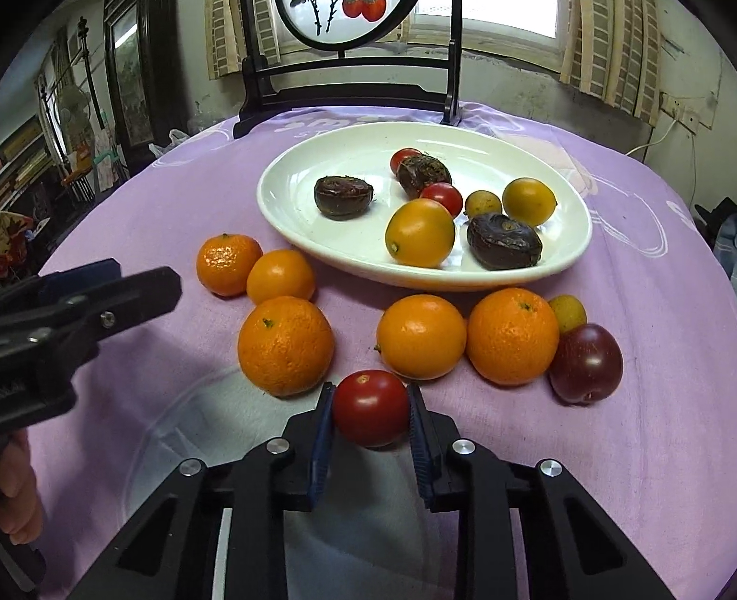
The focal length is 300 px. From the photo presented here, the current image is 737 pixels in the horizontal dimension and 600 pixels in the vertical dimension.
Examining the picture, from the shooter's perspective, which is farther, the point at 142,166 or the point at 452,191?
the point at 142,166

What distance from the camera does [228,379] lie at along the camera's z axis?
0.135 m

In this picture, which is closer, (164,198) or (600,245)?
(600,245)

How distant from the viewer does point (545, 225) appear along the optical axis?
0.192 meters

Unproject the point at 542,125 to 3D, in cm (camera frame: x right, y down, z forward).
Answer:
(29.4, -30.2, 37.3)

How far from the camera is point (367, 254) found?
178 millimetres

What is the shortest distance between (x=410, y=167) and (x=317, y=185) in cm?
7.0

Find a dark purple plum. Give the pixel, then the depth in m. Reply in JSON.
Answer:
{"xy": [586, 364], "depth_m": 0.101}

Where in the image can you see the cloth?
(633, 469)

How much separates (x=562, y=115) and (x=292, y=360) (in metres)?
1.104

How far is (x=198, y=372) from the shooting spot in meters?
0.138

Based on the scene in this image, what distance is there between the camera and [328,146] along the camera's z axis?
26.6cm

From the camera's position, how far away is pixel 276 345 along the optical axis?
11.2cm

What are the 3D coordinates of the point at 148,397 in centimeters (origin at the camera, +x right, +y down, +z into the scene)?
(-12.6, 5.3, 12.7)

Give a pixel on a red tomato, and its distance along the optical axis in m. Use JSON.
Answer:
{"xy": [371, 408], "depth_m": 0.098}

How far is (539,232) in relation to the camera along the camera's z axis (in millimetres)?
190

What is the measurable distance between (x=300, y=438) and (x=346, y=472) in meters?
0.039

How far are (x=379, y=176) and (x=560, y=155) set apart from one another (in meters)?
0.250

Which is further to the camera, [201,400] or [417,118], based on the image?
[417,118]

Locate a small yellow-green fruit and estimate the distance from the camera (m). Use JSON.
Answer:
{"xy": [567, 312], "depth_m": 0.129}

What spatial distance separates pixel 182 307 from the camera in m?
0.167
